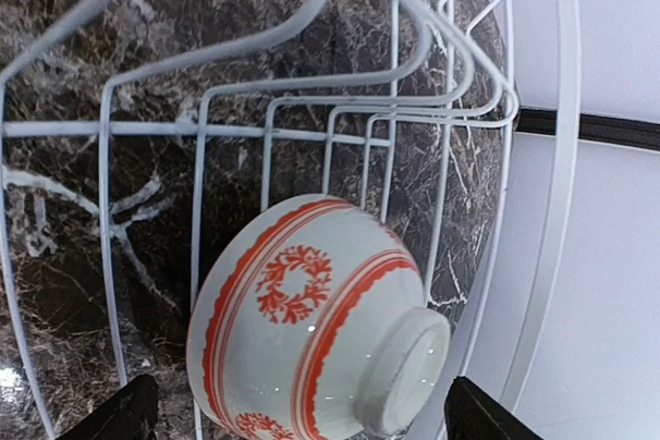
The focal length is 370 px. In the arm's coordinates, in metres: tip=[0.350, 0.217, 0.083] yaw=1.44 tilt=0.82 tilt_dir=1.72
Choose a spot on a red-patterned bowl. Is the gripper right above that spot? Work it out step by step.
Red-patterned bowl: at (317, 346)
Spot straight below the gripper: (260, 373)
Error right in the image ≈ 0.014 m
Error up in the image ≈ 0.009 m
Image right, in the arm's axes = (cos(yaw), sin(yaw)) = (cos(1.44), sin(1.44)) = (0.130, 0.991)
Image up, in the arm's axes = (-sin(yaw), cos(yaw)) = (-0.991, 0.130)
Move = error right * image right + error up * image up = 0.014 * (0.130, 0.991) + 0.009 * (-0.991, 0.130) = (-0.007, 0.015) m
New position = tip + move = (0.350, 0.217) + (-0.007, 0.015) = (0.343, 0.232) m
Length of the move = sqrt((-0.007)^2 + 0.015^2) = 0.017 m
Lined up (within 0.02 m)? 0.017 < 0.02, so yes
